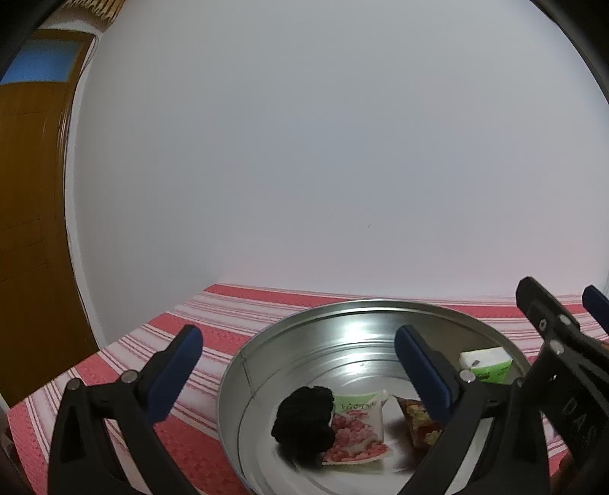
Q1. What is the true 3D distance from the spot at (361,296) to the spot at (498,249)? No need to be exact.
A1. about 30cm

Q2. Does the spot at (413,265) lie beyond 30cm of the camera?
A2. yes

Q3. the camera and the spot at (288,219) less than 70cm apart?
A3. yes

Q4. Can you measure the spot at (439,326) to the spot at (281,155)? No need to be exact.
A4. about 39cm

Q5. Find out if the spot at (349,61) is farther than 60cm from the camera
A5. no

